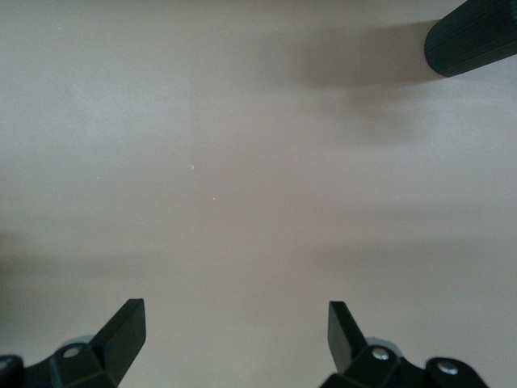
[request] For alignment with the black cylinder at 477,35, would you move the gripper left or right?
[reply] right
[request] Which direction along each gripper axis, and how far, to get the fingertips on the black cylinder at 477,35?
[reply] 28.2 cm right / 23.0 cm up / 24.6 cm forward
